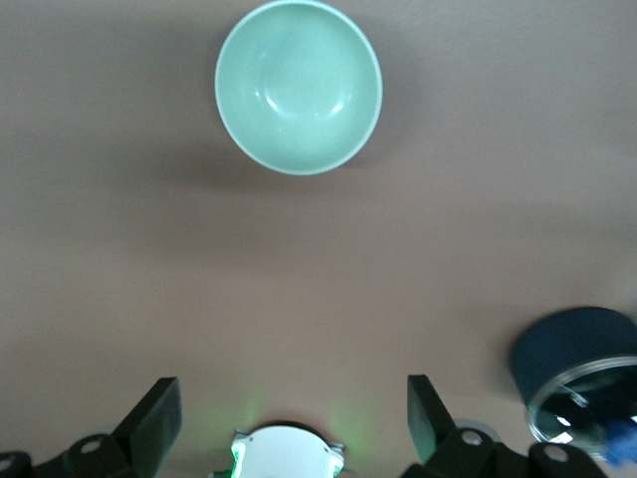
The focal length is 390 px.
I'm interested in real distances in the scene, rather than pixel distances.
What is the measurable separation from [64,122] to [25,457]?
383 millimetres

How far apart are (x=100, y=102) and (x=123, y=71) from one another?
0.04 meters

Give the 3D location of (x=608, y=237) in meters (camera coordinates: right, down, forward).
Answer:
(0.303, -0.003, 0.402)

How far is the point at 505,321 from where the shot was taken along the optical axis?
0.47 meters

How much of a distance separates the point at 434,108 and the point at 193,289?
1.151 feet

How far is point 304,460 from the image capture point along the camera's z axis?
587mm

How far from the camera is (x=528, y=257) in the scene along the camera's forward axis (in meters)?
0.42

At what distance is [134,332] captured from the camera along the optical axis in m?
0.54

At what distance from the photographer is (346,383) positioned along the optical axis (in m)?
0.56

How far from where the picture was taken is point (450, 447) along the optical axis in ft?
0.33

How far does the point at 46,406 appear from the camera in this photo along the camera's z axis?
66.2cm

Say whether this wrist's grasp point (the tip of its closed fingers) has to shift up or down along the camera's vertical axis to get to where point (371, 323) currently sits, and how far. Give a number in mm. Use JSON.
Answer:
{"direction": "down", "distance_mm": 46}

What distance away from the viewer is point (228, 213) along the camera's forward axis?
0.43 meters

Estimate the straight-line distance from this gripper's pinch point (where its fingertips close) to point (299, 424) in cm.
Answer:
52.2

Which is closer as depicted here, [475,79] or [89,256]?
[475,79]

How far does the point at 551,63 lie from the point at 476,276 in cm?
22.7

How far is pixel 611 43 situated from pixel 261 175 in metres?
0.33

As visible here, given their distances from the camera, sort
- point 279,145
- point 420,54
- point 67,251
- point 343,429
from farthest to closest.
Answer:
point 343,429 > point 67,251 > point 279,145 > point 420,54

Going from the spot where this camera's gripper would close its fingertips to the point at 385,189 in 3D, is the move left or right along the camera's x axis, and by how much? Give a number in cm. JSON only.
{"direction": "right", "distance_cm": 7.7}

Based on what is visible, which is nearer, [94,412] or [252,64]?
[252,64]

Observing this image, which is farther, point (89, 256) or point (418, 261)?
point (89, 256)

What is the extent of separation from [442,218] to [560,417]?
29.5 cm

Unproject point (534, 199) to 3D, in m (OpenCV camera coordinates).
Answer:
(0.217, -0.041, 0.388)

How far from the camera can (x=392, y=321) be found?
0.49 meters

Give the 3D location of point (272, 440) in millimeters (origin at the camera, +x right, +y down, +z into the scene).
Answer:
(-77, 314, 600)

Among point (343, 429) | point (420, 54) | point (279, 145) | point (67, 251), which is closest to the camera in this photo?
point (420, 54)

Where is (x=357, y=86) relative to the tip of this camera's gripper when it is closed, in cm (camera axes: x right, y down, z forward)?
(4.3, -19.5, 17.2)
